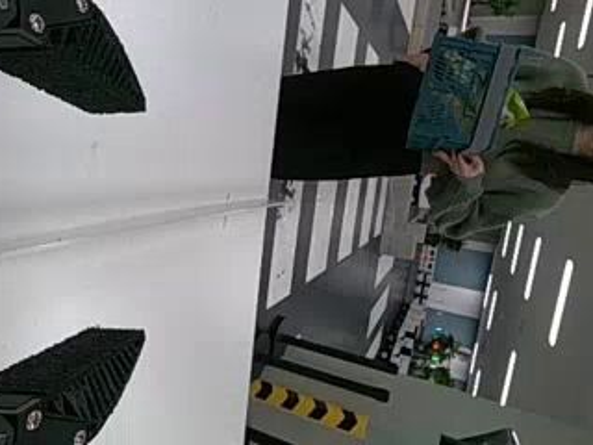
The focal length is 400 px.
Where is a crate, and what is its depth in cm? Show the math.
Position in the image: (469, 73)
Opposite edges: (448, 149), (477, 44)
Span in the image = √((477 - 448)² + (149 - 44)²) = 109 px
Physical span ≈ 21.0 cm
Depth = focal length × physical span / span in the image = 400 × 21.0 / 109 = 77.1 cm
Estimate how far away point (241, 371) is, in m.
0.744
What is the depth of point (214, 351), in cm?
64.2
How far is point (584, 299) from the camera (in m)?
4.796
